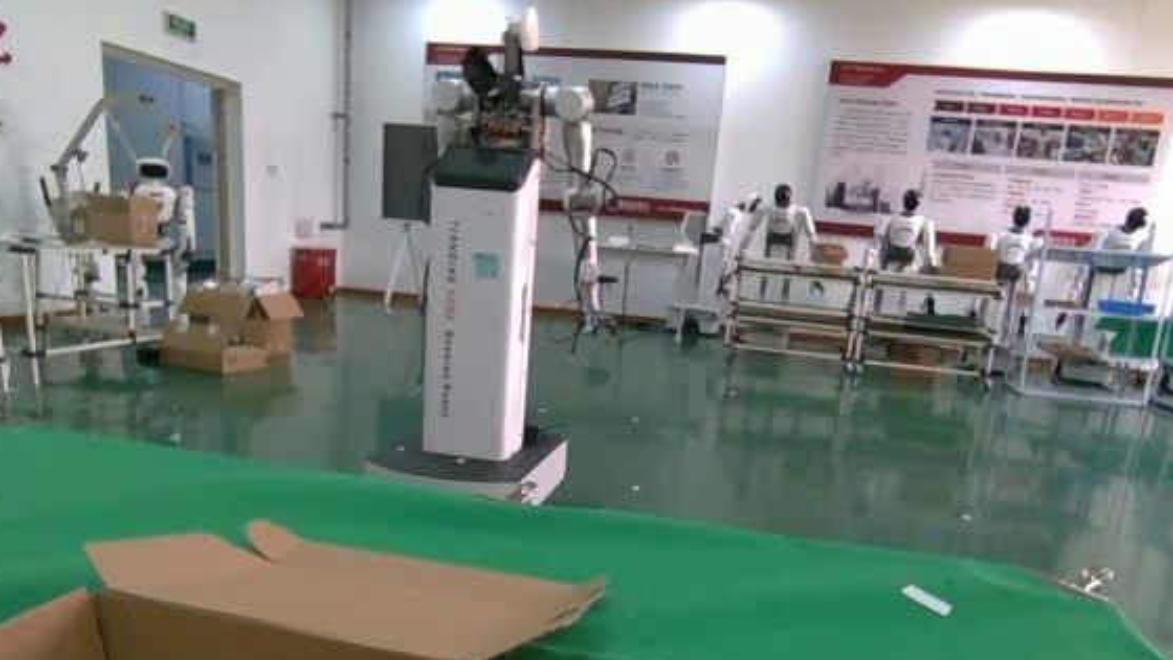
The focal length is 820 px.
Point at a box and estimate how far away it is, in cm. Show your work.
Location: (966, 262)
Endpoints: (944, 260), (996, 265)
Size in the image = √((996 − 944)² + (265 − 260)²) = 52 px
Real size ≈ 34.9 cm
Distance = focal length × real size ÷ size in the image = 820 × 34.9 ÷ 52 = 550.3 cm
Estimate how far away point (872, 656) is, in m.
0.572
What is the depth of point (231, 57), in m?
5.829
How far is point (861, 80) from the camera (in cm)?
606.7
